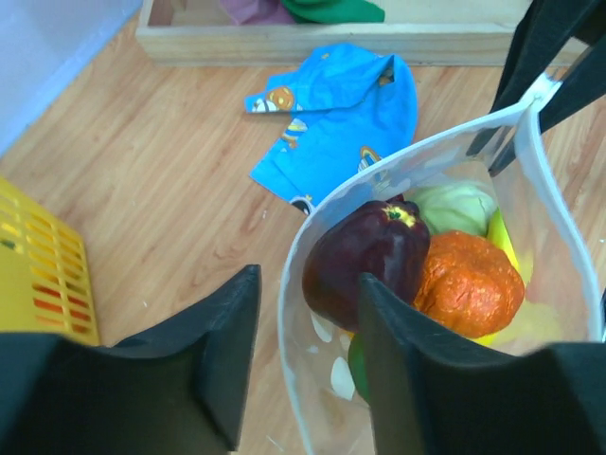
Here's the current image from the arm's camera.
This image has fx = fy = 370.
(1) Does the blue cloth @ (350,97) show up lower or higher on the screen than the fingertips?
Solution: higher
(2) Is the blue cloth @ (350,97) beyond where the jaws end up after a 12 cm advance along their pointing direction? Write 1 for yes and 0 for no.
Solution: 1
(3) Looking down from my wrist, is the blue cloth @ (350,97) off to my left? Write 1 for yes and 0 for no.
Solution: 0
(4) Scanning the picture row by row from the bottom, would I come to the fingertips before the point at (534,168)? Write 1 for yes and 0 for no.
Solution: 1
